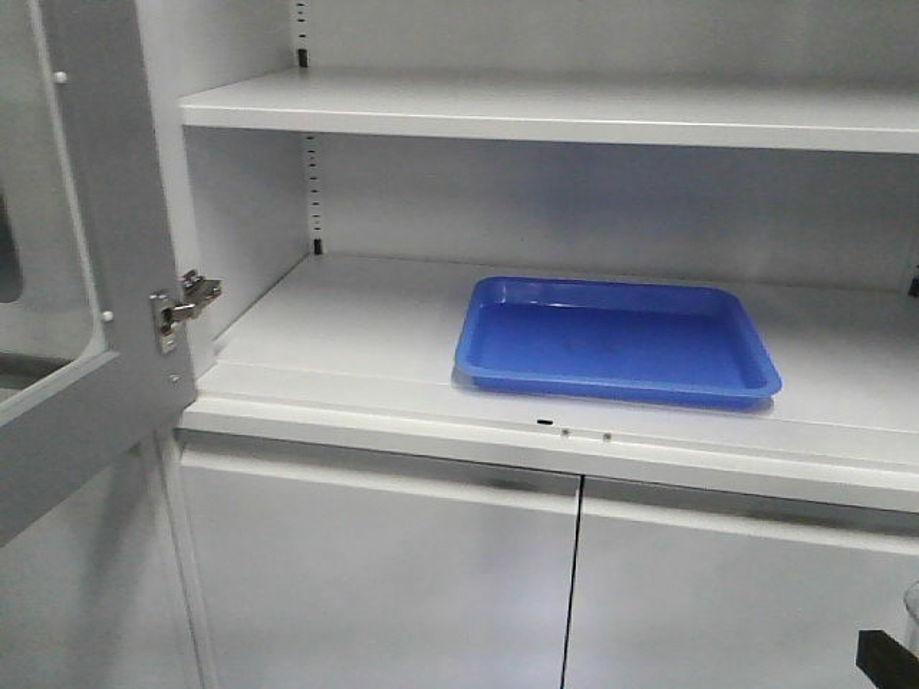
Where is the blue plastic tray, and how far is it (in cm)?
(704, 340), 84.1 cm
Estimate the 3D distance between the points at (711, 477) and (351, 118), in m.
0.481
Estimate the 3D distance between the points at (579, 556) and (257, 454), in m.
0.361
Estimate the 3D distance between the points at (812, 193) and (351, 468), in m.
0.713
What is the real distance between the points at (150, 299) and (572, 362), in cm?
44.3
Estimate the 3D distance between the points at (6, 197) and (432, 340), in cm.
86.8
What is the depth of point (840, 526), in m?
0.663
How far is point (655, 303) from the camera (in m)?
0.917
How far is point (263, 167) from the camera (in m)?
0.921
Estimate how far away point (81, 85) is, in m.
0.553
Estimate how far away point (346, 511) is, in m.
0.768
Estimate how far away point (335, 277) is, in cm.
102.1
